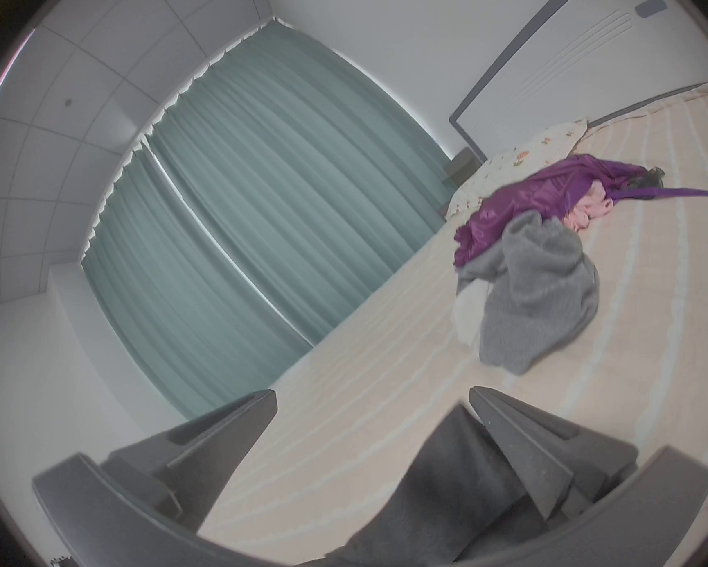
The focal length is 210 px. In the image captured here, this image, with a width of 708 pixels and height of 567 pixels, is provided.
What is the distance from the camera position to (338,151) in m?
1.331

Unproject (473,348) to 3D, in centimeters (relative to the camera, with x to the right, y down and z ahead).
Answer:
(17.1, 9.3, 27.0)

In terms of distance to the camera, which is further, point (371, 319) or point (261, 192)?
point (261, 192)

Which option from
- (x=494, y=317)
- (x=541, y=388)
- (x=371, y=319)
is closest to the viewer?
(x=541, y=388)

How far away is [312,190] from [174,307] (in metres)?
1.453

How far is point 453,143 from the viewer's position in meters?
1.197

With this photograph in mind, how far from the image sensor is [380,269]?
143.7 centimetres

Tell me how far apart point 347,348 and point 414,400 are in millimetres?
459

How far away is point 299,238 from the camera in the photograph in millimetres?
1395

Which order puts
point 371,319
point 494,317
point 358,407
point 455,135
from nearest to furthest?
point 494,317
point 358,407
point 371,319
point 455,135

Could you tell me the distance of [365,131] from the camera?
1323 millimetres

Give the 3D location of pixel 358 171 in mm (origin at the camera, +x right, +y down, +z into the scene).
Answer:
(23, -763, 1357)

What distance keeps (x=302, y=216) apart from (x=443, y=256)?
1000 millimetres

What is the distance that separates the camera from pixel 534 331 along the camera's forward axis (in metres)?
0.178

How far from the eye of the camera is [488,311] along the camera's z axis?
24.4cm

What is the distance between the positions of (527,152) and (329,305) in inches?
52.79

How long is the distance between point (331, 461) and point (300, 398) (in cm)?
41.3

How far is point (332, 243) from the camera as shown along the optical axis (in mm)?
1407

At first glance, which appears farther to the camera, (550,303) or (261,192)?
(261,192)

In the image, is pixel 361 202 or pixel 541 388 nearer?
pixel 541 388

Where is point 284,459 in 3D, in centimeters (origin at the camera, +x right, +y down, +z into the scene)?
(-17.3, 41.5, 40.2)

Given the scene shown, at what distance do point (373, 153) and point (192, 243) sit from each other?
1479mm

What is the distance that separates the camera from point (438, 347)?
13.85 inches
